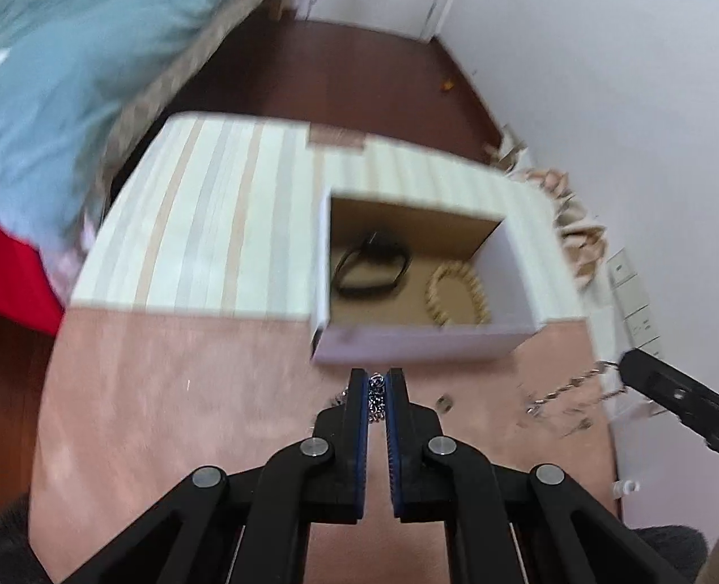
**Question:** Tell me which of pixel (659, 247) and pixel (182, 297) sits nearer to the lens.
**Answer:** pixel (182, 297)

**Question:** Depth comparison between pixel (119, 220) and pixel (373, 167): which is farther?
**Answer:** pixel (373, 167)

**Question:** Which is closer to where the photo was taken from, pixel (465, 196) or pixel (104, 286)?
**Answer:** pixel (104, 286)

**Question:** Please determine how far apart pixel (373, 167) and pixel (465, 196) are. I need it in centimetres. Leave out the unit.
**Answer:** 12.4

